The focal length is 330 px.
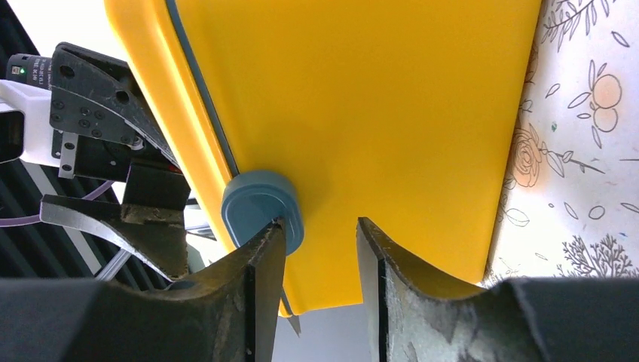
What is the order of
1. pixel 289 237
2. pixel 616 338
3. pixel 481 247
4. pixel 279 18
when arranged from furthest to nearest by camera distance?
pixel 481 247 > pixel 289 237 > pixel 279 18 > pixel 616 338

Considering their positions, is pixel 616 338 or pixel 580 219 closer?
pixel 616 338

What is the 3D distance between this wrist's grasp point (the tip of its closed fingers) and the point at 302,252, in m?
0.03

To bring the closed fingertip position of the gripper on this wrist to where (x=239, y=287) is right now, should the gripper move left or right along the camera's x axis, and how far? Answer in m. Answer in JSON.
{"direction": "left", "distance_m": 0.019}

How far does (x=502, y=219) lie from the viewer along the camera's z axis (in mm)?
170

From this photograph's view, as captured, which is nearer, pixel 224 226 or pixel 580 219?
pixel 580 219

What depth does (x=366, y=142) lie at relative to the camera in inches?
5.44

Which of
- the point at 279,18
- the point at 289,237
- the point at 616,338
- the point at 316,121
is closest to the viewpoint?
the point at 616,338

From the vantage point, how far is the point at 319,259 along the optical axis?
0.18m

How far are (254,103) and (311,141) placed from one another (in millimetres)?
27

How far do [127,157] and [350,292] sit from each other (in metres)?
0.20

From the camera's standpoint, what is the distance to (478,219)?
0.554 ft

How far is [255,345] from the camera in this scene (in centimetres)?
8.6

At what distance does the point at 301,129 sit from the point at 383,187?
0.159ft

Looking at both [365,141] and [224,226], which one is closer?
[365,141]

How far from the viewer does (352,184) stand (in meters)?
0.15

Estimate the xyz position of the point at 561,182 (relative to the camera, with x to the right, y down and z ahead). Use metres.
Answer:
(0.087, -0.001, 0.118)

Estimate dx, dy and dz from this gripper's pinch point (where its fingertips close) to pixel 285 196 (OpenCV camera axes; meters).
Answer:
(-0.015, -0.013, -0.010)

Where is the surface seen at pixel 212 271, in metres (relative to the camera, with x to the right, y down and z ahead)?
(-0.029, 0.023, 0.085)

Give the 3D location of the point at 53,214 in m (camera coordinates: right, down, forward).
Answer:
(-0.202, 0.022, 0.243)

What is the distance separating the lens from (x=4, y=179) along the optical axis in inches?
38.24

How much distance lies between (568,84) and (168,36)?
0.443 ft

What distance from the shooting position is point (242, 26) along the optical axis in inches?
4.27

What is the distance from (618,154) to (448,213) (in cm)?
8.0

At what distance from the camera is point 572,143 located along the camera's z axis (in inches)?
4.30

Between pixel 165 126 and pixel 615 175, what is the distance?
155 mm

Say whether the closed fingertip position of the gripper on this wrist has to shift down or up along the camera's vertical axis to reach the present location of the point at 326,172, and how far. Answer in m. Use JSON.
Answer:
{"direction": "up", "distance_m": 0.024}
